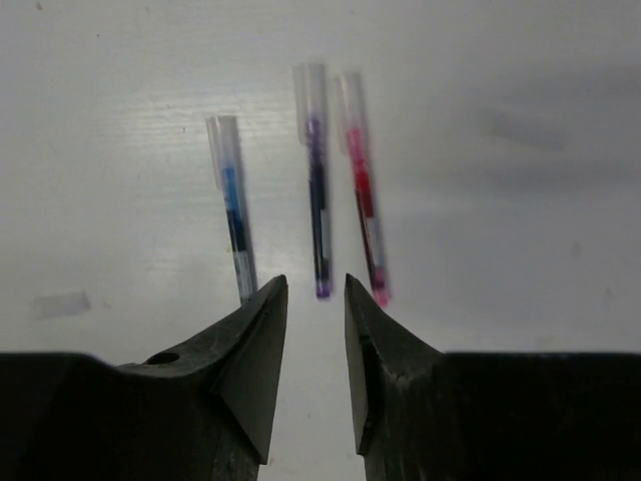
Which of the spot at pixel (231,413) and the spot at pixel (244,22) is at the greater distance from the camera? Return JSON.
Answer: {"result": "spot at pixel (244,22)"}
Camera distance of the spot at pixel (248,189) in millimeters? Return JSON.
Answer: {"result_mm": 246}
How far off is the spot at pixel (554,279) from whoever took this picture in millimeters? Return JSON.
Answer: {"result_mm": 239}
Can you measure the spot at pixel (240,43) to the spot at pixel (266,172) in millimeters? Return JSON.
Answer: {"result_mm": 74}
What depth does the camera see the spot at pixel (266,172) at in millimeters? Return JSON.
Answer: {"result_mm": 242}
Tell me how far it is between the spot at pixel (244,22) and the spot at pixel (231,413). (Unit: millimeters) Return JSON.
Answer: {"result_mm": 214}
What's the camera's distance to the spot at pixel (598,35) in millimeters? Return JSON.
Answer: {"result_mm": 200}
